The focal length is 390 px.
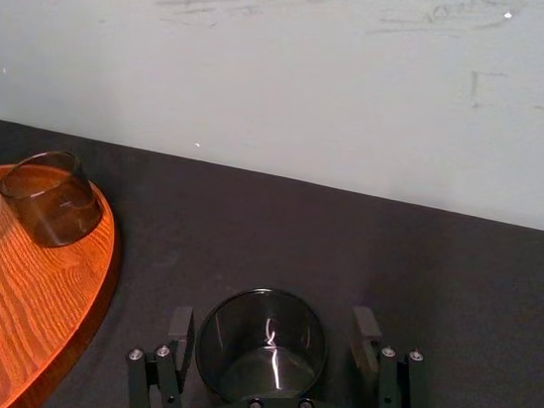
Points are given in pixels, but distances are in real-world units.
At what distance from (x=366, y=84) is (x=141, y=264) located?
23.4 centimetres

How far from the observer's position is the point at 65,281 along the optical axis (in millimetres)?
303

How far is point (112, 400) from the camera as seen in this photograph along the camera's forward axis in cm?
23.1

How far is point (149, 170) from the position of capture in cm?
42.5

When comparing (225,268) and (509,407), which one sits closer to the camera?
(509,407)

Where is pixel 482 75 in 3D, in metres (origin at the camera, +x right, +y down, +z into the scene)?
(0.148, -0.091, 0.278)

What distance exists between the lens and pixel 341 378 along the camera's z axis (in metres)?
0.23

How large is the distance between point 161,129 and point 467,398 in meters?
0.38

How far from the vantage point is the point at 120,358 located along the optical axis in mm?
252

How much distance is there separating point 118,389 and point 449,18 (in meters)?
0.32

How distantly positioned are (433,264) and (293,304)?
0.446ft

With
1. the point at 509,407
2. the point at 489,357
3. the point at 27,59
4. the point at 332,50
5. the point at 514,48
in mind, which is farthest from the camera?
the point at 27,59

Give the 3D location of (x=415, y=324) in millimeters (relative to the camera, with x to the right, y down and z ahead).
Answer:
(94, 79, 258)

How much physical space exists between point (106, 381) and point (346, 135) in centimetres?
26.6

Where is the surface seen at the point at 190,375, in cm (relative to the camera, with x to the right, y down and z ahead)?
(-5.0, 10.7, 24.0)

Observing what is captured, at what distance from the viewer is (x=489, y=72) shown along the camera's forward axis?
0.28 m

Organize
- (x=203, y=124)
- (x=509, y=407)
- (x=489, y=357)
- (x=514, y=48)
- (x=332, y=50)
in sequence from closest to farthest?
(x=509, y=407), (x=489, y=357), (x=514, y=48), (x=332, y=50), (x=203, y=124)

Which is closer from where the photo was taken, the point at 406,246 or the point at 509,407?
the point at 509,407

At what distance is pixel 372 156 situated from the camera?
35.1 centimetres

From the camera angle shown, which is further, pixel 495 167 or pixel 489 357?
pixel 495 167

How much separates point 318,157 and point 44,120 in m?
0.40

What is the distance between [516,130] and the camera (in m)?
0.29

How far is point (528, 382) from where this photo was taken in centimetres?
22.4
